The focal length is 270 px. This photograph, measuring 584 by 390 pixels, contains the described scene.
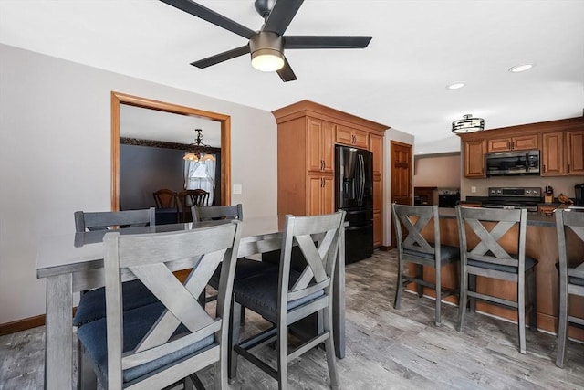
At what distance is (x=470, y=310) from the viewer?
242 cm

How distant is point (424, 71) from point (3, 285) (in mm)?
4076

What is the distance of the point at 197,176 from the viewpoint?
7762 millimetres

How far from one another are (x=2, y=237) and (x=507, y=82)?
4901 millimetres

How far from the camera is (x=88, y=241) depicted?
1219 mm

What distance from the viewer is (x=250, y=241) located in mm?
1286

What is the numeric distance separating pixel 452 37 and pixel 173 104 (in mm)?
2683

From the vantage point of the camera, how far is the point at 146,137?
6.39 meters

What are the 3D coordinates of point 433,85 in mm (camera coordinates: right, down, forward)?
(1561, -1204, 2938)

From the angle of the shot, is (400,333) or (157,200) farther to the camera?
(157,200)

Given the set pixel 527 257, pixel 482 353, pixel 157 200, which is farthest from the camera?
pixel 157 200

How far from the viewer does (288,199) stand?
12.2 feet

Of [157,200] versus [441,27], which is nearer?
[441,27]

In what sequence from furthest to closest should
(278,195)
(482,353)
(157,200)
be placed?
(157,200), (278,195), (482,353)

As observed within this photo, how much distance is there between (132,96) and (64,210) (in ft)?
4.08

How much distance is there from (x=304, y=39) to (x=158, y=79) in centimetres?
189

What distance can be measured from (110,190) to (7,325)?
1.28 meters

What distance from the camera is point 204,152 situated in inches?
295

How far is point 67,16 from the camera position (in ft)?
5.82

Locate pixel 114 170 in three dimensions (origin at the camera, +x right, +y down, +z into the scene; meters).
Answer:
(-1.73, -0.24, 2.60)

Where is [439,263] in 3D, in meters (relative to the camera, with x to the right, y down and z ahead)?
(1.21, 0.56, 2.18)

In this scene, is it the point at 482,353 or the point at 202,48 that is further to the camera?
the point at 202,48

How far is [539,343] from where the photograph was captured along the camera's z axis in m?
1.89
